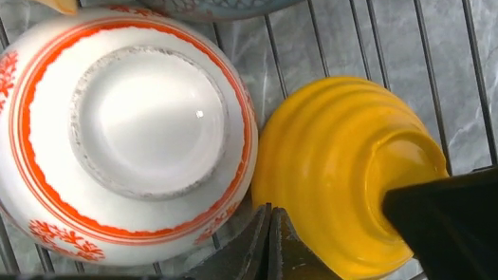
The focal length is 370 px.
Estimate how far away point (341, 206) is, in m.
0.18
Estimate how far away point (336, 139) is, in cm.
18.1
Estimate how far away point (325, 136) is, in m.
0.18
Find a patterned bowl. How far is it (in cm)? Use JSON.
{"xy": [120, 125], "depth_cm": 11.3}
